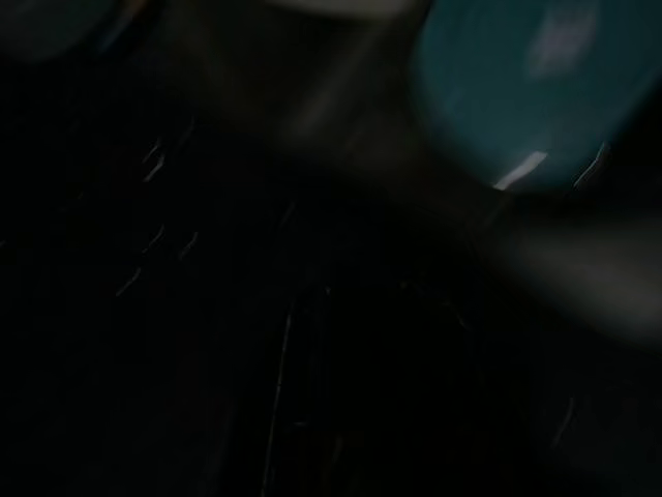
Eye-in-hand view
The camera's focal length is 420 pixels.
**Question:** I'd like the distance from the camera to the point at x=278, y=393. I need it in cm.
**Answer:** 6.6 cm

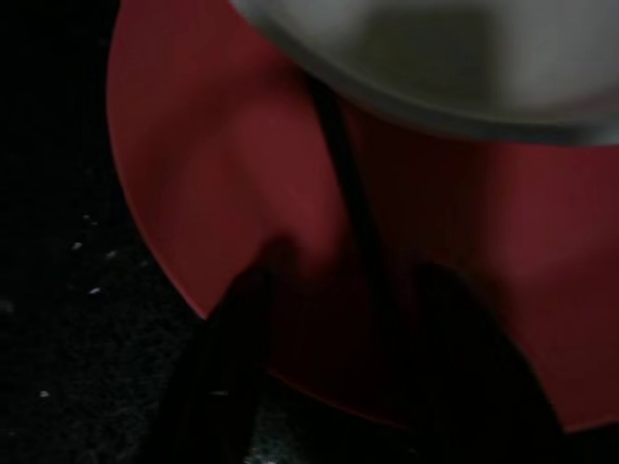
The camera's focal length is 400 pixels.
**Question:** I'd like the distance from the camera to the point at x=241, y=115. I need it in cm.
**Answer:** 12.7 cm

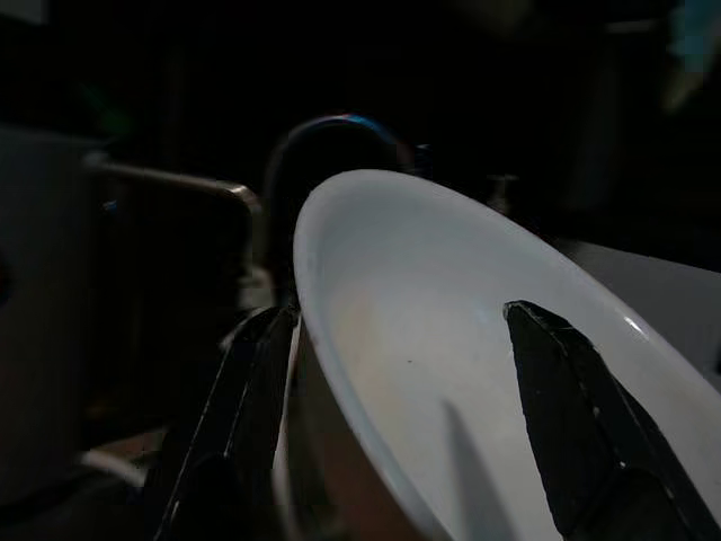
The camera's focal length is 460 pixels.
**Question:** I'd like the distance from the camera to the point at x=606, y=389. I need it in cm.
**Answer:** 7.6 cm

